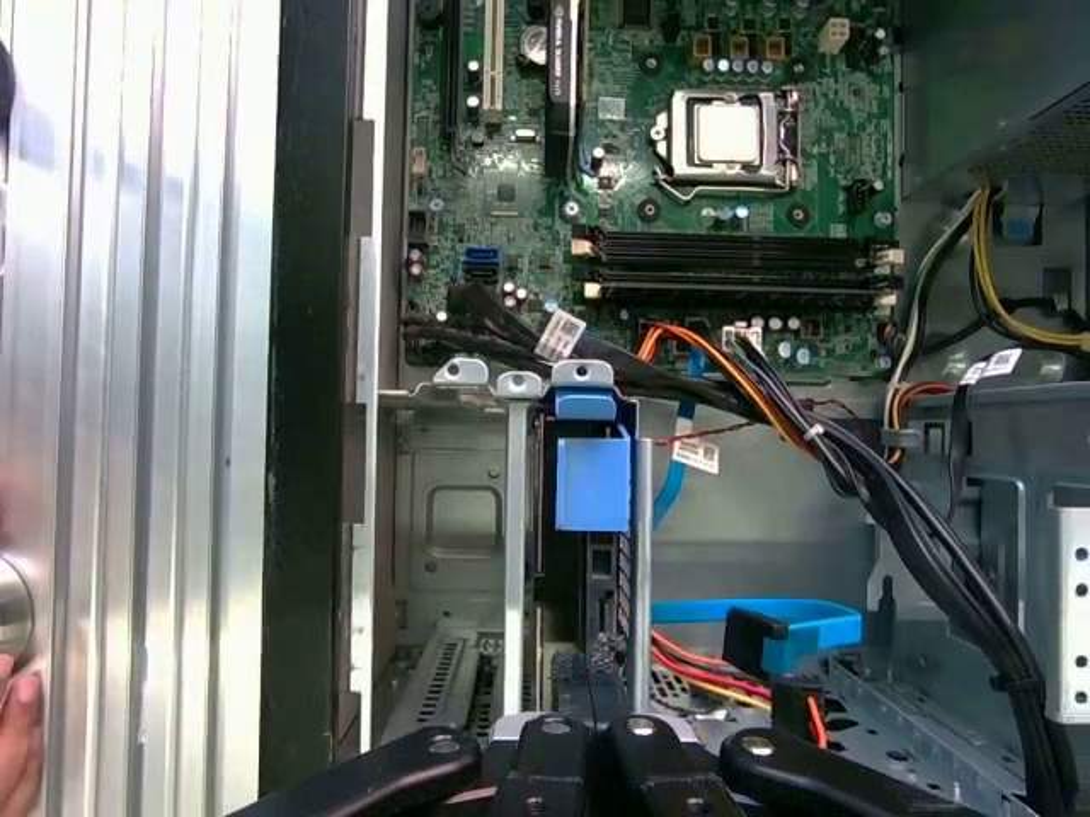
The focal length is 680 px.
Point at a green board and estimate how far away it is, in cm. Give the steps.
Position in the image: (479, 188)
Endpoints: (409, 174), (893, 174)
Size in the image = 893 - 409 = 484 px
Real size ~ 24.3 cm
Distance from the camera = focal length * real size / size in the image = 680 * 24.3 / 484 = 34.1 cm
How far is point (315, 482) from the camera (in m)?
0.17
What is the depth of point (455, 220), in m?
0.33
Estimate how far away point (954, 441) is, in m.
0.27
